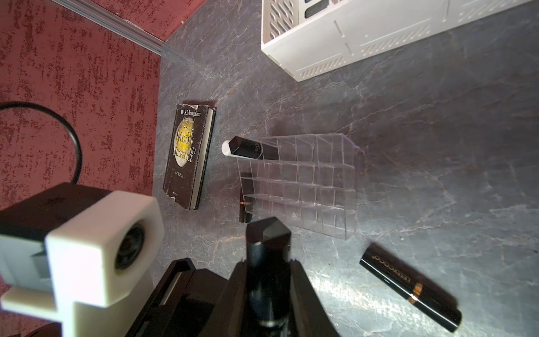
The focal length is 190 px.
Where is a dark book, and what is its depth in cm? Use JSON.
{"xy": [193, 121], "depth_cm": 42.9}
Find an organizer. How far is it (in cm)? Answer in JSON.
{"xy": [300, 188], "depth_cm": 27.0}
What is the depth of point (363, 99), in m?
0.229
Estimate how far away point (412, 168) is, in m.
0.195
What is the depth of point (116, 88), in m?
0.575
